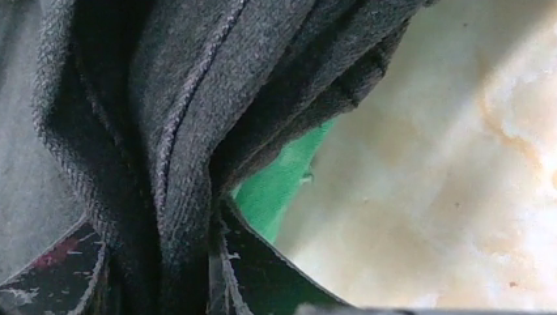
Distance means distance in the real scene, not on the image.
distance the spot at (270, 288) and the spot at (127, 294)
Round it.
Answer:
2cm
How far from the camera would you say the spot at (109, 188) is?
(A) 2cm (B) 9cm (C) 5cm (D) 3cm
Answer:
(B) 9cm
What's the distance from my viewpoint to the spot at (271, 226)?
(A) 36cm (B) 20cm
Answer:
(B) 20cm
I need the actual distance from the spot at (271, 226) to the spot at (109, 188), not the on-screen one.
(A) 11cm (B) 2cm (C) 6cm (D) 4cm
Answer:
(A) 11cm
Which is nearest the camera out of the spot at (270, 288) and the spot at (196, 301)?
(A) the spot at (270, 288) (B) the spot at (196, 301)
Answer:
(A) the spot at (270, 288)
